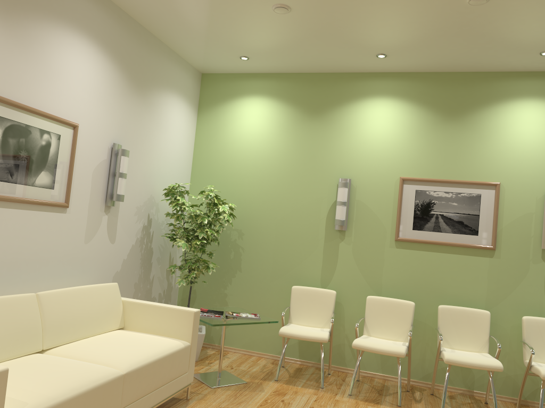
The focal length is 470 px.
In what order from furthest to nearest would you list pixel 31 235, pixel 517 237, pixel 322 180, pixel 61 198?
pixel 322 180, pixel 517 237, pixel 61 198, pixel 31 235

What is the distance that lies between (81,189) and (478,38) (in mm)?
3725

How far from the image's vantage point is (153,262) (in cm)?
518

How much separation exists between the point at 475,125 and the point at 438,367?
2554 millimetres

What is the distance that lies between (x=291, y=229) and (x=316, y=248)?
0.36m

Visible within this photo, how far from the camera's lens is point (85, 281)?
13.6ft

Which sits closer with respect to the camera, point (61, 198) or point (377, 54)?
point (61, 198)

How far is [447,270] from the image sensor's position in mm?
4930

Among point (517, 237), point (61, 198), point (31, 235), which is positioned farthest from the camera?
point (517, 237)

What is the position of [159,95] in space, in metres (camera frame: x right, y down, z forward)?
(-1.21, -1.16, 5.06)

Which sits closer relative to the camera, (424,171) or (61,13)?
(61,13)

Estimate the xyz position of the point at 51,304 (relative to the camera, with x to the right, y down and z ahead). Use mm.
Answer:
(-1537, 697, 3280)

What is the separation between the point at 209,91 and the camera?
5.90 meters

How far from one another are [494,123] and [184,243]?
3465 mm

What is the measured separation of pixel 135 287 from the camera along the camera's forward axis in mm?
4892

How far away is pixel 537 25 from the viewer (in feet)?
12.7

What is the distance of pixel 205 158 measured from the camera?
584 centimetres

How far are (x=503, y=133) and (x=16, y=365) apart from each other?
15.6ft

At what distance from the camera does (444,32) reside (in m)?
4.16

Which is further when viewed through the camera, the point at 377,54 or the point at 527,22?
the point at 377,54

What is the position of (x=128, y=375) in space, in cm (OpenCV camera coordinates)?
(-92, 110, 300)

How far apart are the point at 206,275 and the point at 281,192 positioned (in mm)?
1365

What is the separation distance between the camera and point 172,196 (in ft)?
16.1
